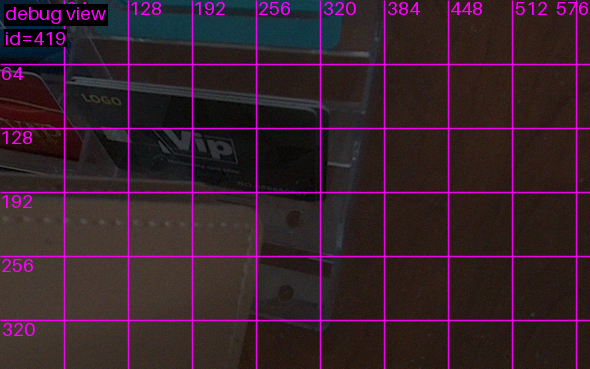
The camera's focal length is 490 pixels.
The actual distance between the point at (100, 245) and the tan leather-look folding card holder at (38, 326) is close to 16 mm.
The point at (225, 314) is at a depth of 94 mm.
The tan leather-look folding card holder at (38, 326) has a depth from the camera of 71 mm.
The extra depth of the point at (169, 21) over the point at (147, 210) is 88 mm.
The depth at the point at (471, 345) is 201 mm.
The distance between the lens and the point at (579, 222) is 213 mm.
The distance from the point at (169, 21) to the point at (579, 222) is 166 mm.
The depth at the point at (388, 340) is 203 mm.
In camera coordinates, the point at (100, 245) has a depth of 76 mm.
